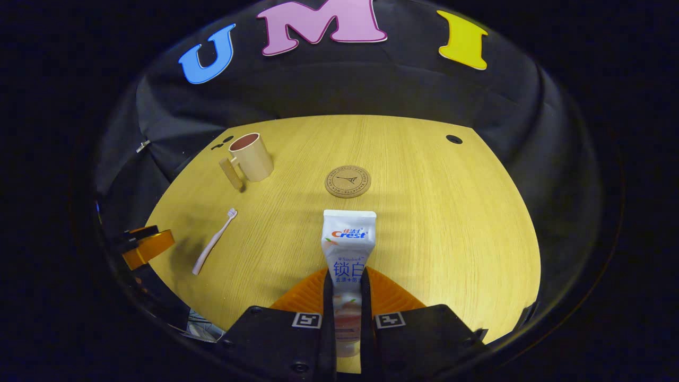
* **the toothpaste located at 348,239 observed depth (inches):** 5
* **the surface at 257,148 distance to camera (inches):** 13
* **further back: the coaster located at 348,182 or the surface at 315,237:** coaster located at 348,182
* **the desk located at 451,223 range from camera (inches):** 10
